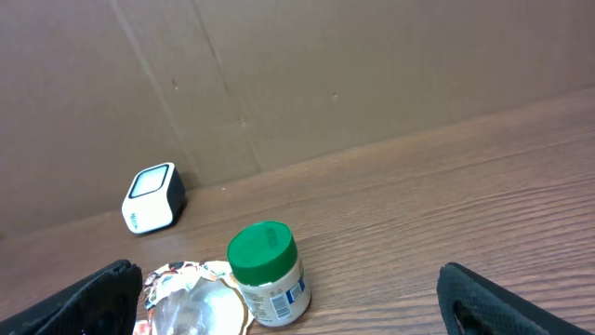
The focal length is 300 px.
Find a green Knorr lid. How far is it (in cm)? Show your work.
Position in the image: (261, 249)
Opposite edges: (231, 265), (294, 241)
Size in pixels = √((294 - 231)² + (265 - 241)²) = 67 px
Physical size ≈ 6.2 cm
Distance from the camera = focal length · physical size / size in pixels = 300 · 6.2 / 67 = 27.8 cm
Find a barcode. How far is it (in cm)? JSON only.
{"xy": [280, 302], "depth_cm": 28.1}
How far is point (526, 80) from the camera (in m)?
0.55
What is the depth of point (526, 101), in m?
0.57
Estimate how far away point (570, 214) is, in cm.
31.5
